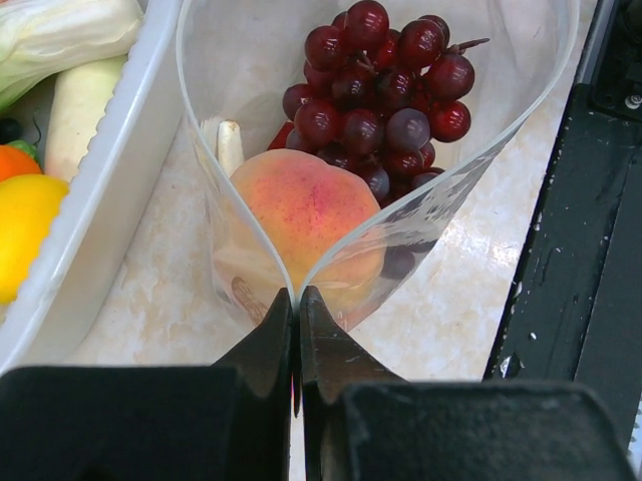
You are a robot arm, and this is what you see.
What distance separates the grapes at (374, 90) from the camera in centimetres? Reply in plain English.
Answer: 19.2 centimetres from the camera.
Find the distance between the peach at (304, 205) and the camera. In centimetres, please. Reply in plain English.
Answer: Approximately 15.9 centimetres.
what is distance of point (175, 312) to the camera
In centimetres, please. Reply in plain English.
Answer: It's about 35.4 centimetres away.
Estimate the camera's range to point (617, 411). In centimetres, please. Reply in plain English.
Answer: It's roughly 35.4 centimetres from the lens.
